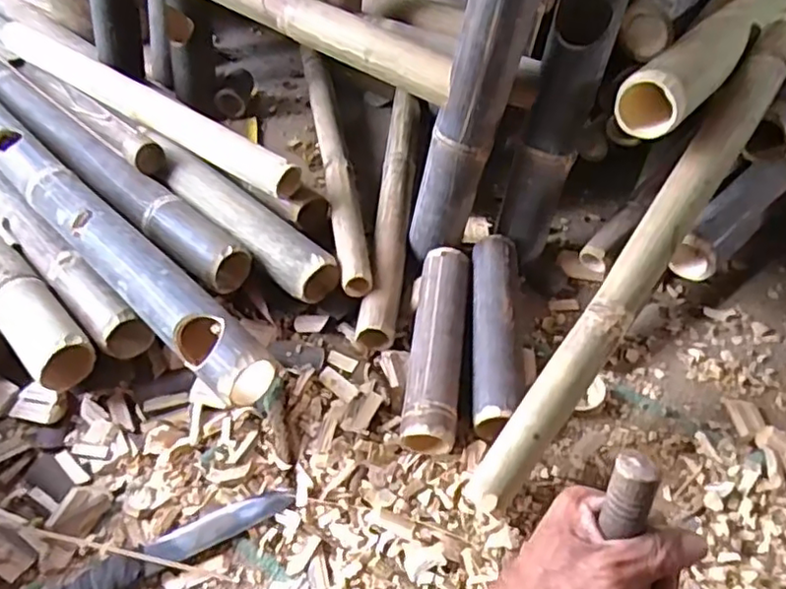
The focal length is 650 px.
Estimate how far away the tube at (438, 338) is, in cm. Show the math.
Opposite edges: (445, 247), (425, 453)
Real size ≈ 24.7 cm
Size in pixels = √((445 - 425)² + (453 - 247)²) = 207 px
Distance = focal length · real size / size in pixels = 650 · 24.7 / 207 = 77.6 cm
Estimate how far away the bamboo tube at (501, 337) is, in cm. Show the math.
Opposite edges: (495, 234), (495, 437)
Real size ≈ 24.6 cm
Size in pixels = 437 - 234 = 203 px
Distance = focal length · real size / size in pixels = 650 · 24.6 / 203 = 78.8 cm
